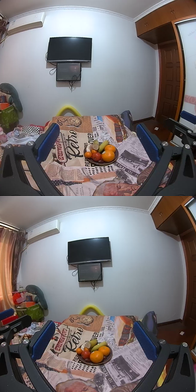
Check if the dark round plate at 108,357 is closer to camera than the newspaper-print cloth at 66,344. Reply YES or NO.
YES
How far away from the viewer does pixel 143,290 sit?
59.7 in
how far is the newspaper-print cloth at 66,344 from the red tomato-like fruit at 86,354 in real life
7.5 in
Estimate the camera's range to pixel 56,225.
51.5 in
